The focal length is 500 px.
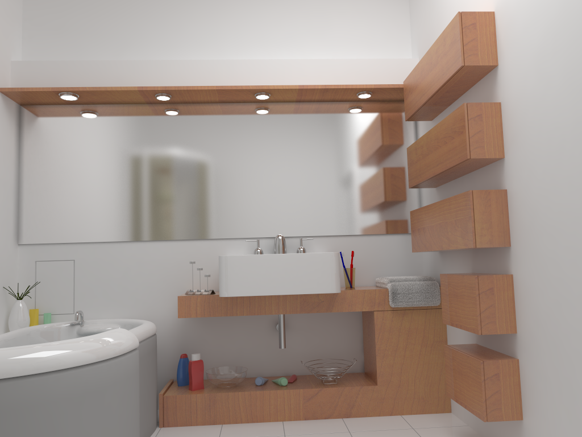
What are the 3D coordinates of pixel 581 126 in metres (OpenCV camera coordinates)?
(0.95, -0.30, 1.65)

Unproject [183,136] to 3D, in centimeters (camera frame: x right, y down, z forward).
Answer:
(-69, -53, 326)

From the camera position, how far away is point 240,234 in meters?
3.22

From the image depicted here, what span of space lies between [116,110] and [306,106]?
1229mm

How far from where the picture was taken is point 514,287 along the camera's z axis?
211cm

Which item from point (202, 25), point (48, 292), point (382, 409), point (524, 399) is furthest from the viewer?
point (202, 25)

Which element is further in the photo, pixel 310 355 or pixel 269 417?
pixel 310 355

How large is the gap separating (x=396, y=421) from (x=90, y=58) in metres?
2.89

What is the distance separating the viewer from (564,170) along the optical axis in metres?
1.75

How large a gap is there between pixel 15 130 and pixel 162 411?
1935mm

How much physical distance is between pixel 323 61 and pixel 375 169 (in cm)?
77

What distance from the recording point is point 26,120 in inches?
126

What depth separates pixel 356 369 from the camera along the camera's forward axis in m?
3.20

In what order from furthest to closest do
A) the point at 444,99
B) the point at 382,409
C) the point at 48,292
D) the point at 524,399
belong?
the point at 48,292, the point at 382,409, the point at 444,99, the point at 524,399

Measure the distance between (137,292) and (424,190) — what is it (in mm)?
1924

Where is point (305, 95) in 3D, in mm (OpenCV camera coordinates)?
(92, -779, 3190)

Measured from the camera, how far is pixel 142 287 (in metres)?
3.16

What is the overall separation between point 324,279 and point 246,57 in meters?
1.61

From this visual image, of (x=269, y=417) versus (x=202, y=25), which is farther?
(x=202, y=25)

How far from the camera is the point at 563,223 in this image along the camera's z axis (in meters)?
1.76

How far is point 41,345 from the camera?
4.92 ft

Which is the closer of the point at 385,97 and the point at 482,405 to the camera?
the point at 482,405

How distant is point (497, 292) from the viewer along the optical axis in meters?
2.11
